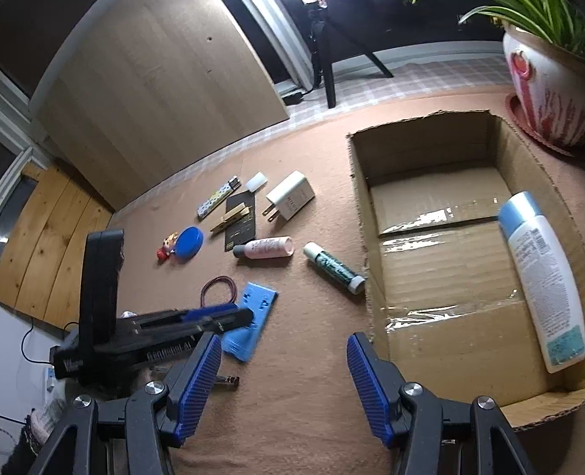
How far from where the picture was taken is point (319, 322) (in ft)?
0.741

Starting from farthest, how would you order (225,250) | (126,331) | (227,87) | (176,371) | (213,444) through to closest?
(227,87) > (225,250) > (213,444) > (126,331) > (176,371)

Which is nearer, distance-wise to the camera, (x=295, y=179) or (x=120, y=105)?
(x=295, y=179)

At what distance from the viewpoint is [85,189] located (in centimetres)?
59.6

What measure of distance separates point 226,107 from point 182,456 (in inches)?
21.41

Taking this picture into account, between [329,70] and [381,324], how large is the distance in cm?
40.1

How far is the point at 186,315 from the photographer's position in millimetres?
240

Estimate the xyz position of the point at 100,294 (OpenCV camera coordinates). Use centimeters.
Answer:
(-13.1, 3.5, 14.0)

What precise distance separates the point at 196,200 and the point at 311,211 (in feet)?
0.745

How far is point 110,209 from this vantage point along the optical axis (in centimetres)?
64.9

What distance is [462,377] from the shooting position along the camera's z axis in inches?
5.62

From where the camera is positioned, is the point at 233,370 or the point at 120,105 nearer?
the point at 233,370

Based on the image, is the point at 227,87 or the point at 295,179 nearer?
the point at 295,179

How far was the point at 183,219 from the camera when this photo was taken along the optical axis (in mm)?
417

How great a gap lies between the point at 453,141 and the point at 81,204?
2.787ft

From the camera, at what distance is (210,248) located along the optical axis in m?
0.346

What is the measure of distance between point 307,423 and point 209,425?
0.110 meters

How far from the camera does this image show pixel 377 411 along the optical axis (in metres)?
0.068

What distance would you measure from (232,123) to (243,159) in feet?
0.327

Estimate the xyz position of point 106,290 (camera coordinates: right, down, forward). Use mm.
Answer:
(-127, 32, 143)

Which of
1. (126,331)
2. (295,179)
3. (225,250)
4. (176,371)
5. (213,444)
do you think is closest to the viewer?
(176,371)

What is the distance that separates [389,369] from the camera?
0.272 ft

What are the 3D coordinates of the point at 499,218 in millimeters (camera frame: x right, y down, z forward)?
(190, -25, 186)
